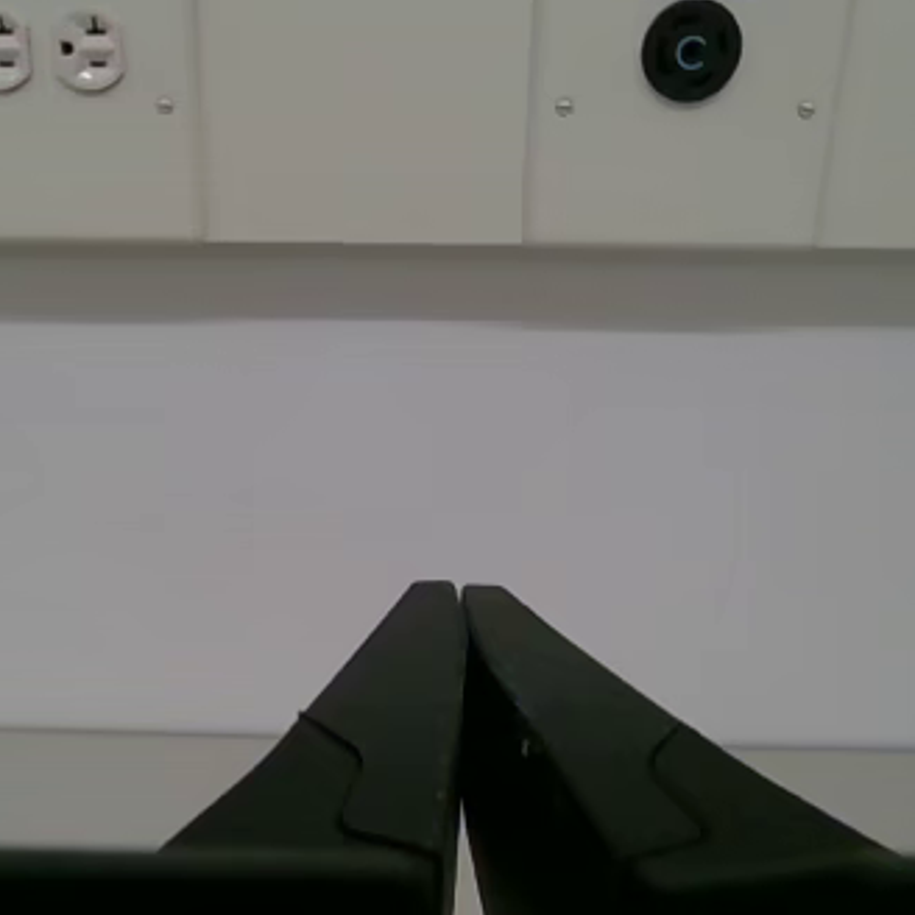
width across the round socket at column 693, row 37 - 42mm
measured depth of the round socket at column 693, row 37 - 458mm
